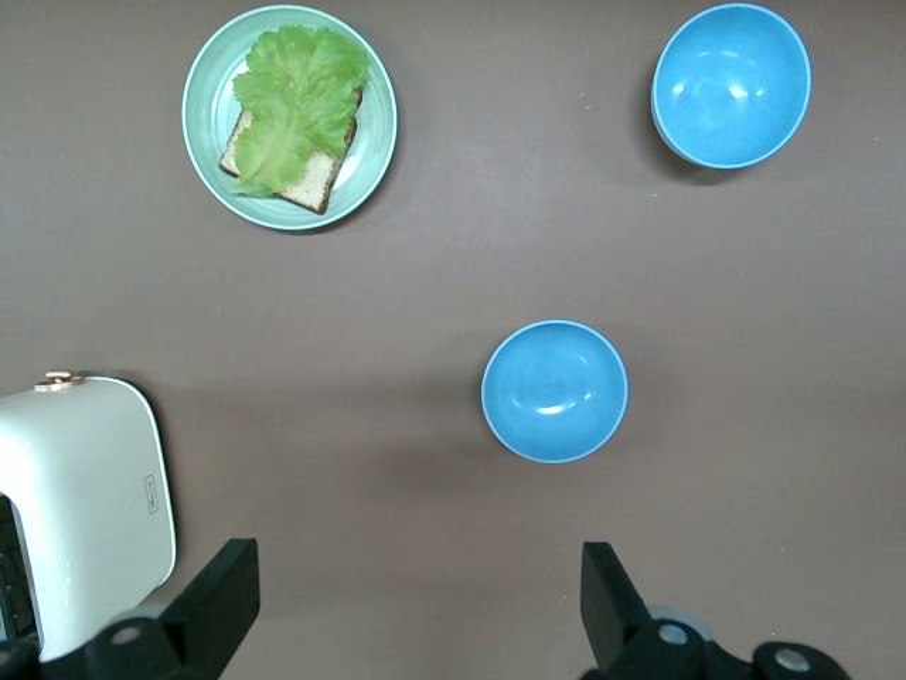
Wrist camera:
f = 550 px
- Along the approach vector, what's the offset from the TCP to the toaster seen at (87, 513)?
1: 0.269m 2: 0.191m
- 1: 0.269m
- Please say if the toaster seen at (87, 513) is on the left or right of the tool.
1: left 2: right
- 1: left
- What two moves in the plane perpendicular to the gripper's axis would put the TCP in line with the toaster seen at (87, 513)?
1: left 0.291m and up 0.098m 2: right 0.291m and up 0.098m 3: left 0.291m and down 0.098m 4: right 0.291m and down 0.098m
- 3: left 0.291m and down 0.098m
